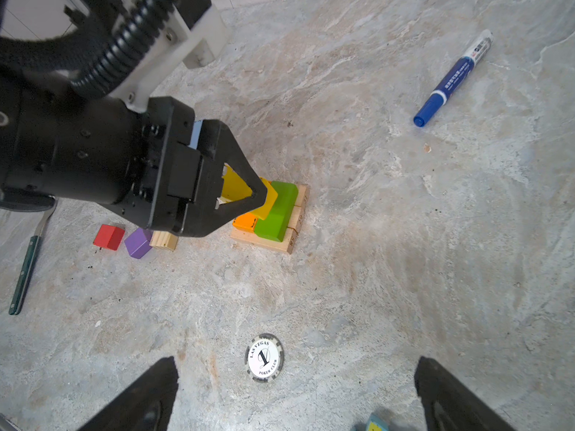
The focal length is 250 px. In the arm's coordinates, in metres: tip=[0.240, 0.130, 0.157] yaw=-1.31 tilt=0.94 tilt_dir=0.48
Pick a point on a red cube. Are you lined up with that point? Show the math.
Red cube: pixel (110, 235)
Spot straight below the gripper: (339, 363)
Offset right in the picture ≈ -0.303 m
Offset up in the picture ≈ 0.152 m
Picture right, in the arm's axes = (cos(yaw), sin(yaw)) = (cos(-1.31), sin(-1.31)) = (0.258, -0.966)
Picture up, in the arm's axes = (-sin(yaw), cos(yaw)) = (0.966, 0.258)
Move = offset right × picture right + offset up × picture up = -0.303 × (0.258, -0.966) + 0.152 × (0.966, 0.258) = (0.069, 0.332) m
Target = tip + move = (0.240, 0.130) + (0.069, 0.332) = (0.309, 0.462) m
Distance to move = √(0.069² + 0.332²) = 0.339 m
Lined up (within 0.02 m)? 0.339 ≥ 0.02, so no
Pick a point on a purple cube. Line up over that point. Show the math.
Purple cube: pixel (137, 243)
Spot straight below the gripper: (339, 363)
Offset right in the picture ≈ -0.250 m
Offset up in the picture ≈ 0.134 m
Picture right, in the arm's axes = (cos(yaw), sin(yaw)) = (cos(-1.31), sin(-1.31)) = (0.258, -0.966)
Picture up, in the arm's axes = (-sin(yaw), cos(yaw)) = (0.966, 0.258)
Move = offset right × picture right + offset up × picture up = -0.250 × (0.258, -0.966) + 0.134 × (0.966, 0.258) = (0.065, 0.276) m
Target = tip + move = (0.240, 0.130) + (0.065, 0.276) = (0.305, 0.406) m
Distance to move = √(0.065² + 0.276²) = 0.284 m
Already lined up (within 0.02 m)? 0.284 ≥ 0.02, so no
